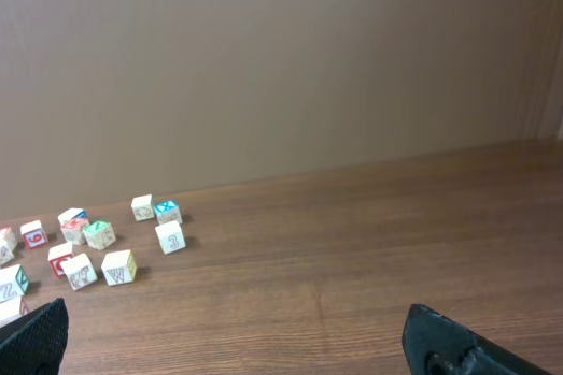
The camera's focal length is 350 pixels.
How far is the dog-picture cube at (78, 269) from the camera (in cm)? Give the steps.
Physical span ≈ 3.9 cm
Opposite edges: (72, 257), (86, 285)
Span in pixels = sqrt((86 - 72)^2 + (285 - 257)^2) = 31 px
Distance = focal length * physical span / span in pixels = 350 * 3.9 / 31 = 44.0 cm
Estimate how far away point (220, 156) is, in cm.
61.6
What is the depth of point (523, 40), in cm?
53.5
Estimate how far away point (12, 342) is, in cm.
7.2
